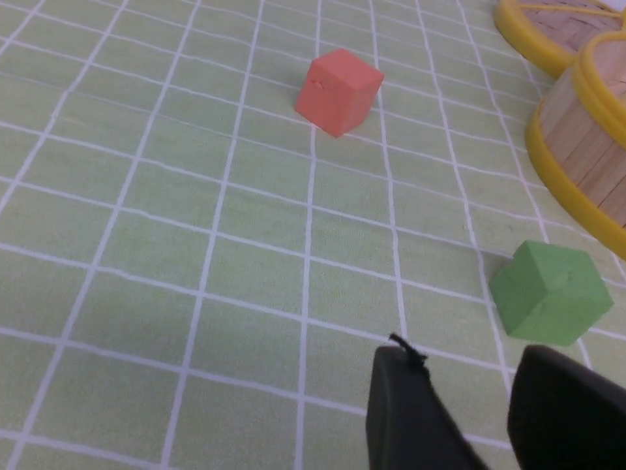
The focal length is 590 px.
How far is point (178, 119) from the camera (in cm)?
34.3
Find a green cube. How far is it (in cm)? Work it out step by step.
Pixel: (550, 292)
Edge pixels: (506, 333), (589, 255)
Span in the image = √((589 - 506)² + (333 - 255)²) = 114 px
Actual span ≈ 5.4 cm
Depth = focal length · actual span / span in the image = 590 · 5.4 / 114 = 27.9 cm
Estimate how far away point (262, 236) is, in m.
0.292
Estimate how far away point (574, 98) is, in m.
0.379
